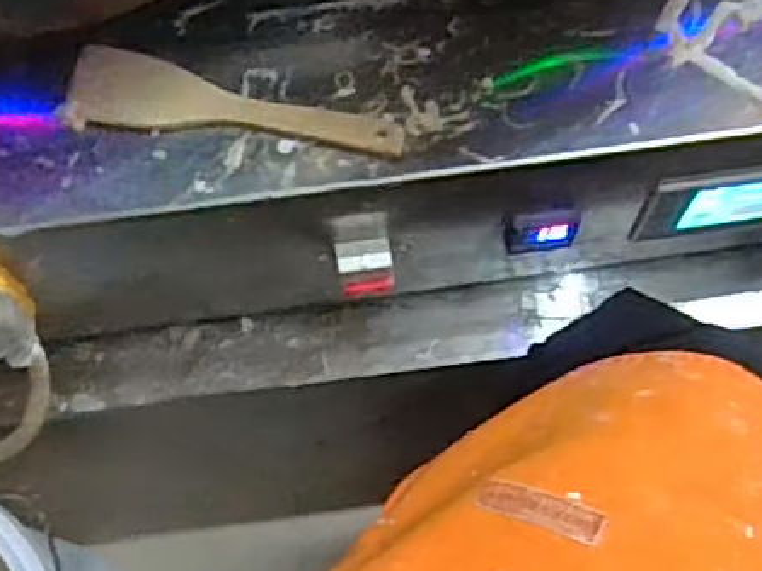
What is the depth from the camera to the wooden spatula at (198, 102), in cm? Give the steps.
Opposite edges: (65, 98), (404, 130)
True span across the line of sight ≈ 20.7 cm
Apparent span = √((404 − 65)² + (130 − 98)²) = 341 px
Focal length ≈ 1000 px
Depth = focal length × true span ÷ apparent span = 1000 × 20.7 ÷ 341 = 60.7 cm
